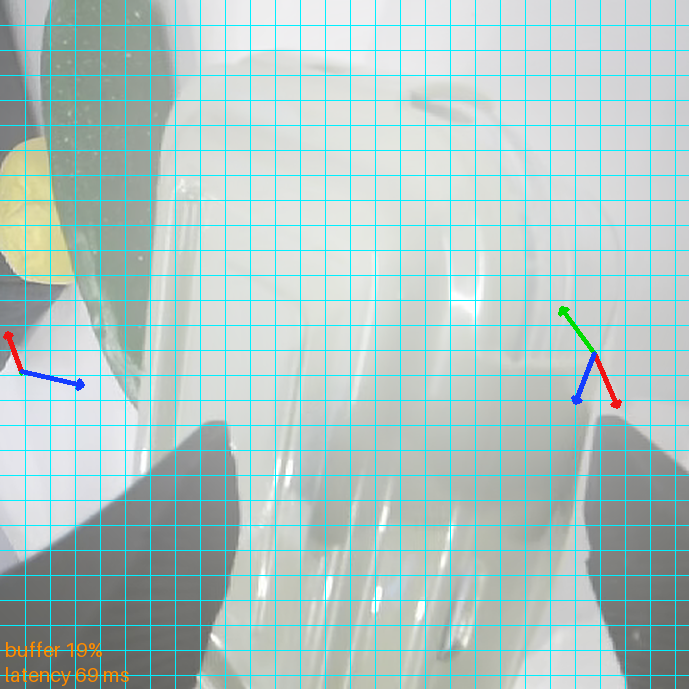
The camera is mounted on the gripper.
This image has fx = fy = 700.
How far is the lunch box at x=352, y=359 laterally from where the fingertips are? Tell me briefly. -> 8 mm left, approximately.
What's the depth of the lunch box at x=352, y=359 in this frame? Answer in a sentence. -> It's about 106 mm away.
